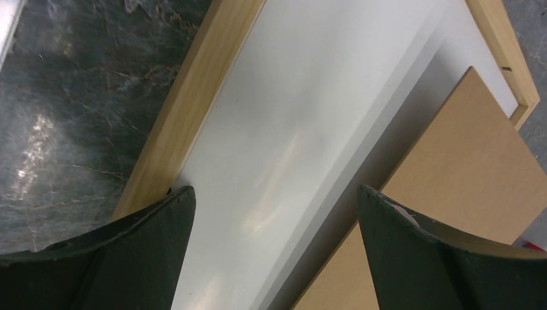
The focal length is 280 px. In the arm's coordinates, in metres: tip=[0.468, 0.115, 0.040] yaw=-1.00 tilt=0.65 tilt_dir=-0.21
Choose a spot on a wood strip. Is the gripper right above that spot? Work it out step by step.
Wood strip: at (489, 13)
Where the gripper would land: (254, 170)
Gap right in the image ~ 0.176 m
Gap up in the image ~ 0.088 m
Image right, in the arm's axes = (cos(yaw), sin(yaw)) = (cos(-1.00), sin(-1.00)) = (0.540, -0.841)
Image up, in the arm's axes = (-sin(yaw), cos(yaw)) = (0.841, 0.540)
Move = gap right * image right + gap up * image up = 0.176 * (0.540, -0.841) + 0.088 * (0.841, 0.540) = (0.169, -0.100) m
Target = tip + move = (0.468, 0.115) + (0.169, -0.100) = (0.637, 0.015) m
Distance to move = sqrt(0.169**2 + (-0.100)**2) = 0.196 m
Lined up (within 0.02 m)? 0.196 >= 0.02, so no
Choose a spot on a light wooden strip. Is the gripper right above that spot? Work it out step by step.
Light wooden strip: at (230, 16)
Where the gripper would land: (254, 170)
Gap right in the image ~ -0.013 m
Gap up in the image ~ 0.084 m
Image right, in the arm's axes = (cos(yaw), sin(yaw)) = (cos(-1.00), sin(-1.00)) = (0.540, -0.841)
Image up, in the arm's axes = (-sin(yaw), cos(yaw)) = (0.841, 0.540)
Move = gap right * image right + gap up * image up = -0.013 * (0.540, -0.841) + 0.084 * (0.841, 0.540) = (0.064, 0.056) m
Target = tip + move = (0.468, 0.115) + (0.064, 0.056) = (0.532, 0.171) m
Distance to move = sqrt(0.064**2 + 0.056**2) = 0.085 m
Lined up (within 0.02 m)? 0.085 >= 0.02, so no
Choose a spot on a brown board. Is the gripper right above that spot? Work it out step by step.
Brown board: at (467, 177)
Where the gripper would land: (254, 170)
Gap right in the image ~ 0.183 m
Gap up in the image ~ -0.039 m
Image right, in the arm's axes = (cos(yaw), sin(yaw)) = (cos(-1.00), sin(-1.00)) = (0.540, -0.841)
Image up, in the arm's axes = (-sin(yaw), cos(yaw)) = (0.841, 0.540)
Move = gap right * image right + gap up * image up = 0.183 * (0.540, -0.841) + (-0.039) * (0.841, 0.540) = (0.066, -0.175) m
Target = tip + move = (0.468, 0.115) + (0.066, -0.175) = (0.534, -0.060) m
Distance to move = sqrt(0.066**2 + (-0.175)**2) = 0.187 m
Lined up (within 0.02 m)? 0.187 >= 0.02, so no
